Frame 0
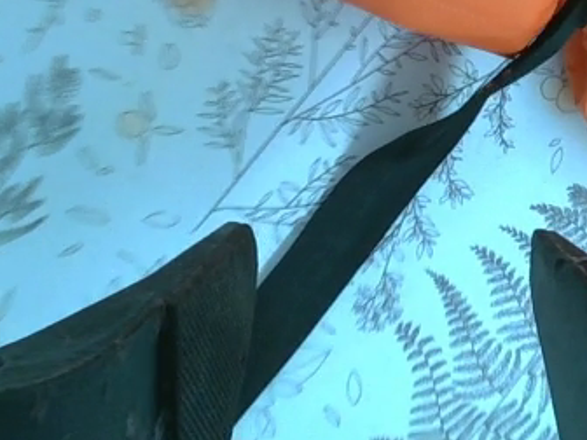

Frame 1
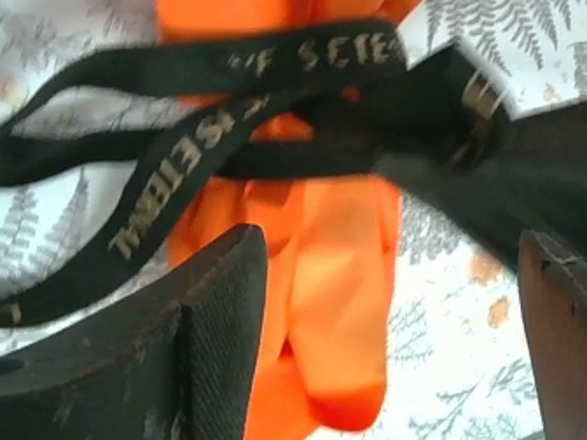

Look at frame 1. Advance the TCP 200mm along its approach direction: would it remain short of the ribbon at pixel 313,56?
No.
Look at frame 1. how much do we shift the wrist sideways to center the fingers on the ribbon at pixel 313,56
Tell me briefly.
I'd say 29mm left.
